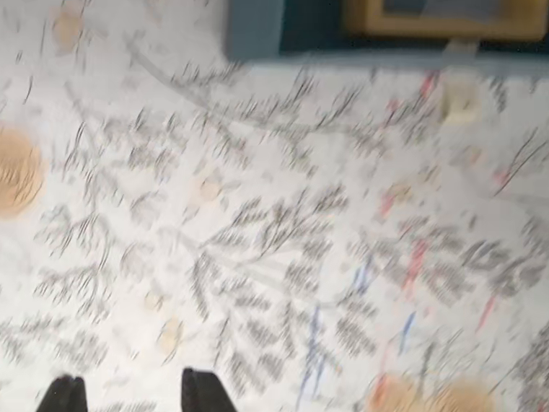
[request] Which one is less deep in the scene, pixel <349, 80> or pixel <465, 224>?
a) pixel <349, 80> b) pixel <465, 224>
[reply] a
[request] Which one is less deep in the scene, pixel <546, 3> or pixel <113, 148>?
a) pixel <113, 148> b) pixel <546, 3>
[reply] a
[request] Which one is less deep in the scene, pixel <106, 115> or pixel <392, 252>?
a) pixel <106, 115> b) pixel <392, 252>
[reply] a
[request] Can you tell how far pixel <457, 226> is from the camera?
a) 7.7 cm b) 12.0 cm c) 29.0 cm d) 18.6 cm
[reply] c
[request] Compute the norm of the vector from pixel <546, 3> to pixel <106, 115>.
a) 37.2 cm b) 21.2 cm
[reply] b
[request] What is the true 3D distance from pixel <392, 252> to pixel <465, 224>?
a) 7.0 cm b) 11.6 cm c) 2.6 cm d) 4.2 cm
[reply] d
[request] Please compute the straight-line distance between pixel <457, 226> and pixel <113, 148>.
a) 26.2 cm b) 12.3 cm c) 38.4 cm d) 18.0 cm
[reply] d
